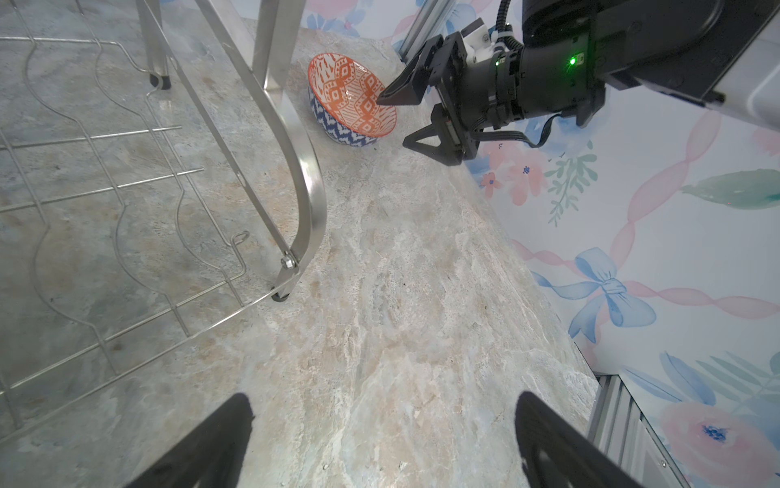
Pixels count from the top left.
sideways move needed to align with the dish rack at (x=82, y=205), in centimetres?

I'd say 22.3 cm to the left.

distance left right from fingers to the orange-red-white patterned bowl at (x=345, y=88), in centimetres?

Around 4.7 cm to the left.

Estimate how far from the lens the orange-red-white patterned bowl is. Report lengths in centimetres.

Estimated at 37.3 cm.

How far up or down in the gripper frame must the TCP shift to be aligned with the dish rack, in centimetres?

Offset is 2.4 cm up.

Along the gripper's forward direction, how far do the fingertips have left to the dish rack, in centimetres?

Roughly 13.8 cm.

